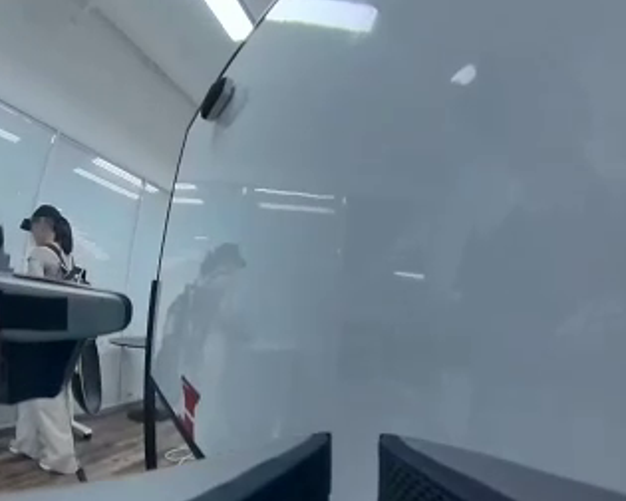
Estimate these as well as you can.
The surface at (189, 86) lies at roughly 317.0 centimeters from the camera.
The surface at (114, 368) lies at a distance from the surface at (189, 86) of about 313.6 centimeters.
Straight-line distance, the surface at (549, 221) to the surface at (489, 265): 3.6 centimeters.
